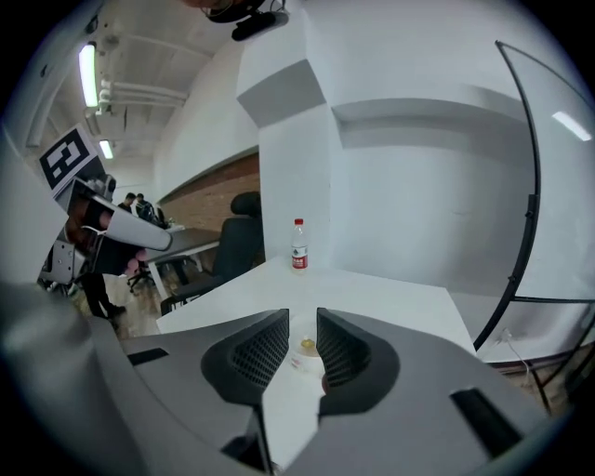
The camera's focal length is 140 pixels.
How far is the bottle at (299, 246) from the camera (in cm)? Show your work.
Physical span ~ 20.9 cm
Edges: (299, 218), (299, 273)
Apparent span = 273 - 218 = 55 px
Depth = focal length * physical span / apparent span = 140 * 20.9 / 55 = 53.2 cm
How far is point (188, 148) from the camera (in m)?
1.20
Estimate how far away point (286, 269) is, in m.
0.61
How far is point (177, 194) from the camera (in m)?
1.85
